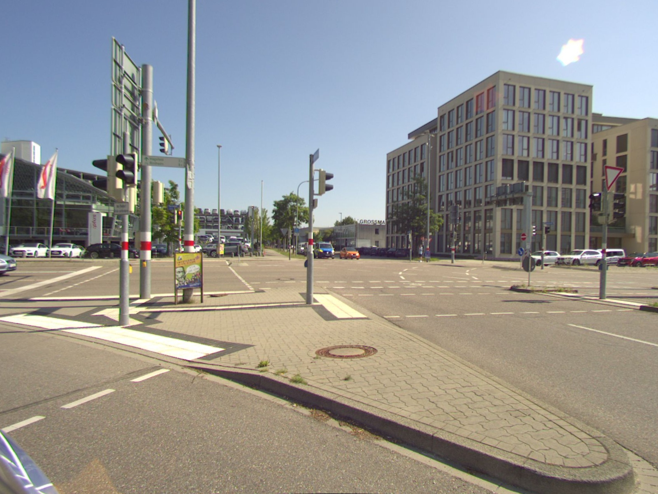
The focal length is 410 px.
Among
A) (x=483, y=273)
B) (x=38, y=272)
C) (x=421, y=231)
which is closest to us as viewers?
(x=38, y=272)

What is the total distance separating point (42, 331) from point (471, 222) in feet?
208

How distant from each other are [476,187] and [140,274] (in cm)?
5491

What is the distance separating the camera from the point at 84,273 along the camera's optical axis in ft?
64.9

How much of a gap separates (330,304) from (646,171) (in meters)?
77.5

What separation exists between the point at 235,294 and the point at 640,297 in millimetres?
13182

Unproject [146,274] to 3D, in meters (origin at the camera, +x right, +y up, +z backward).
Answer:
(-8.69, -1.27, -19.72)

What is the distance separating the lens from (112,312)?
9182 millimetres

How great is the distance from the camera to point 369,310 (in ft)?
30.5

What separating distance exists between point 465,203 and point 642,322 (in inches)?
2411

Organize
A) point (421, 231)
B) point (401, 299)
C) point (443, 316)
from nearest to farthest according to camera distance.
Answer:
point (443, 316) < point (401, 299) < point (421, 231)

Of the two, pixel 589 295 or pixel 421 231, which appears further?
pixel 421 231

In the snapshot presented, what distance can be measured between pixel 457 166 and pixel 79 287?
64.4 meters

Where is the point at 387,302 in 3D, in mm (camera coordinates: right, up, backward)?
(1554, -1435, -10894)

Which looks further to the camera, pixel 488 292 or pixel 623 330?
pixel 488 292

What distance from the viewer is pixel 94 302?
10.9 meters

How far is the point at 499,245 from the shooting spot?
2304 inches

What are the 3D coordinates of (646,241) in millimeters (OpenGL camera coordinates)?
(52007, 940, -66138)

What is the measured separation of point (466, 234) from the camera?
65.8 m

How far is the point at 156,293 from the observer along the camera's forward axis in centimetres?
1299

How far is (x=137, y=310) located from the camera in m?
9.52

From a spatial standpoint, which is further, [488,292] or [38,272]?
[38,272]

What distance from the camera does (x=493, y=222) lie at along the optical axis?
5901 centimetres
